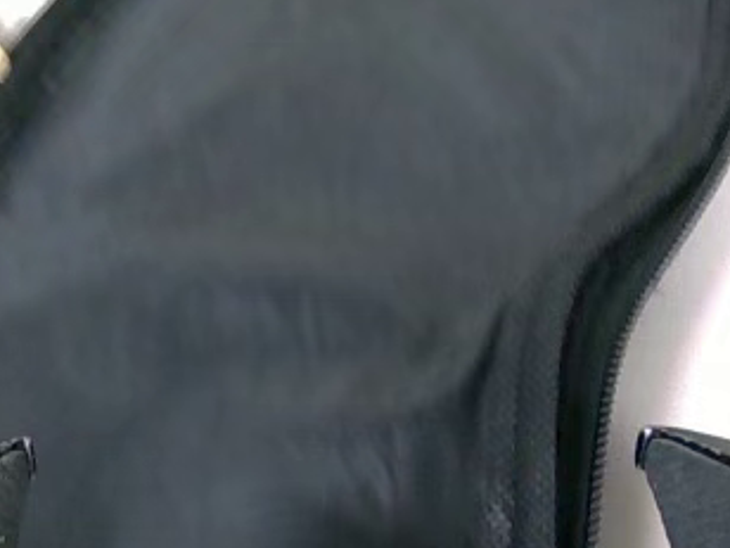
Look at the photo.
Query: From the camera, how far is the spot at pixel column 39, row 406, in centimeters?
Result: 16.5 cm from the camera.
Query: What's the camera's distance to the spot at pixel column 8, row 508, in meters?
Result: Roughly 0.090 m.
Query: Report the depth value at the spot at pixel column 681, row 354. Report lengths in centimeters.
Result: I'd estimate 15.5 cm.
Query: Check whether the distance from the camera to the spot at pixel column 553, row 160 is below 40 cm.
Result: yes
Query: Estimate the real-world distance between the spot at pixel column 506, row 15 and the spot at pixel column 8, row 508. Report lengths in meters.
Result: The distance is about 0.149 m.
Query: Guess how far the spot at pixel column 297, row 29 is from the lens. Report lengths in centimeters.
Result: Somewhere near 21.7 cm.
